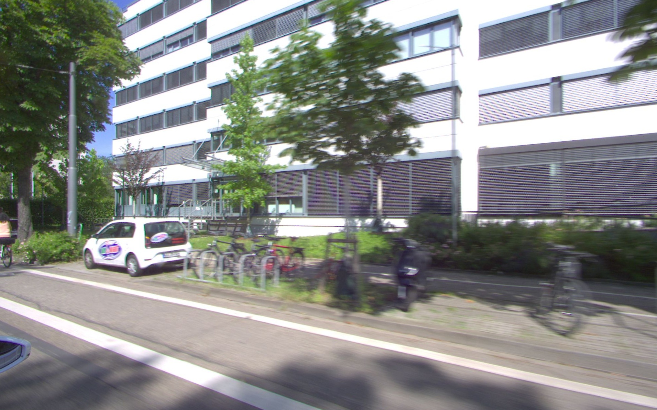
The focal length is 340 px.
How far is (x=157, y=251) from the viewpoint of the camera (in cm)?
952

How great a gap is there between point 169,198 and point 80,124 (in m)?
13.7

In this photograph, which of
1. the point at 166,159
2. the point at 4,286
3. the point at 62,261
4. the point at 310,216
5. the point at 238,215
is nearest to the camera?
the point at 4,286

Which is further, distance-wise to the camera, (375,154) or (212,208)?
(212,208)

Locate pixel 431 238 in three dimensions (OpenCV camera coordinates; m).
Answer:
(3.28, 1.02, 10.69)

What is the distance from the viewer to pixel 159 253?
31.4 feet

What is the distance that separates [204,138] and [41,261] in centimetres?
1708

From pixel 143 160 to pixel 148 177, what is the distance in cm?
166

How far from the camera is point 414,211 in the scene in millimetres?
16285

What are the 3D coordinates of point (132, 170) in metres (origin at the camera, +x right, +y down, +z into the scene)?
(-15.21, -2.60, 26.28)

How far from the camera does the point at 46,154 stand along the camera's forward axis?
44.3ft

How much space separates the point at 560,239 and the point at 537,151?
7.47 metres

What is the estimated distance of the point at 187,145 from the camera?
28096mm

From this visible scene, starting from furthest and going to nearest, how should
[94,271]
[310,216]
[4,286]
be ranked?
[310,216]
[94,271]
[4,286]

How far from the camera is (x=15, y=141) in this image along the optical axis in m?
13.2

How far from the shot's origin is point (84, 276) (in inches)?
339

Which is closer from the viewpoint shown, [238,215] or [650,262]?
[650,262]

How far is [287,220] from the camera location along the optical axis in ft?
66.1

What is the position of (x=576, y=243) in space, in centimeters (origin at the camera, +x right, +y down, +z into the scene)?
(594, 90, 805)

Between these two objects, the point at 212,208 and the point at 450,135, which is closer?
the point at 450,135

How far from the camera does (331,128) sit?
5901 millimetres

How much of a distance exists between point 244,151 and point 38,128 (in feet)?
27.2

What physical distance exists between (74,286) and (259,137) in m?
5.14
